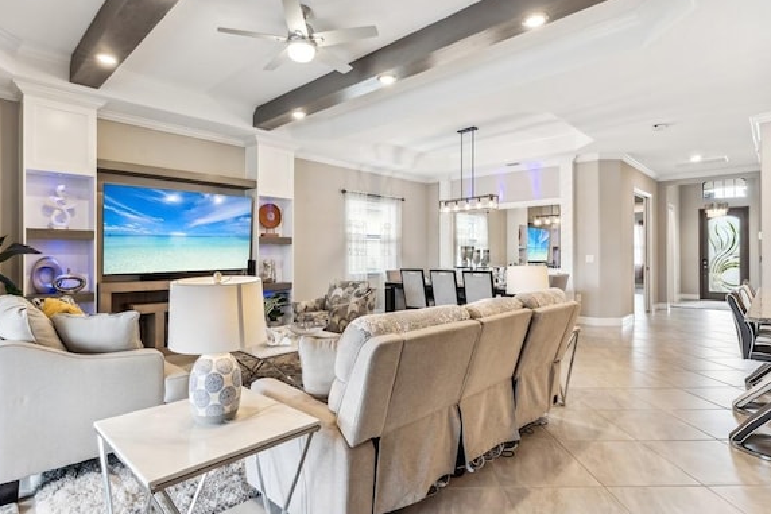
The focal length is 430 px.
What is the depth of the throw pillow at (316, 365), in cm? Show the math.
Edges: (322, 331), (314, 396)
True span ≈ 31.8 cm
Span in pixels = √((322 − 314)² + (396 − 331)²) = 65 px
Distance from the camera = focal length × true span ÷ span in pixels = 430 × 31.8 ÷ 65 = 210.4 cm
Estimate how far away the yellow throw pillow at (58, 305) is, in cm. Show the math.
Edges: (38, 307), (80, 307)
True span ≈ 30.6 cm
Span in pixels = 80 − 38 = 42 px
Distance from the camera = focal length × true span ÷ span in pixels = 430 × 30.6 ÷ 42 = 313.3 cm
